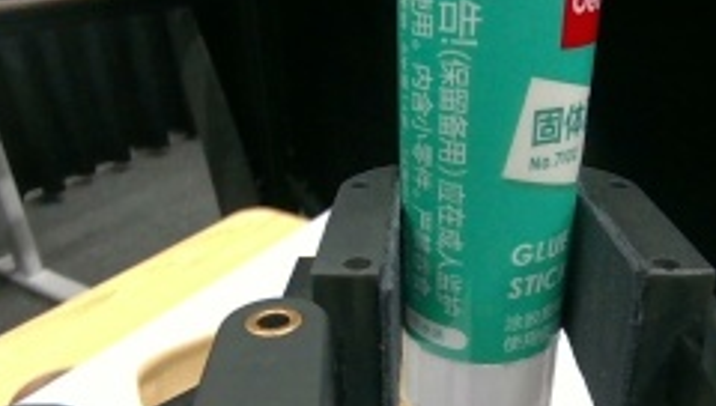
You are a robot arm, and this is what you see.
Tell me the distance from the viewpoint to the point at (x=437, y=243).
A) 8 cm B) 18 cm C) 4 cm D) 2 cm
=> A) 8 cm
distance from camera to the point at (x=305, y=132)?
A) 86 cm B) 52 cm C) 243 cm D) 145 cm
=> D) 145 cm
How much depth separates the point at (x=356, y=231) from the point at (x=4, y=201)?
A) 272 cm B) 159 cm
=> B) 159 cm
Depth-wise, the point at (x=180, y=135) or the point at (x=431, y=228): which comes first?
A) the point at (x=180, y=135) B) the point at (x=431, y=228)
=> B) the point at (x=431, y=228)
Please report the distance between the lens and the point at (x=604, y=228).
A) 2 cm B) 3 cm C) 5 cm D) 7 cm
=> D) 7 cm
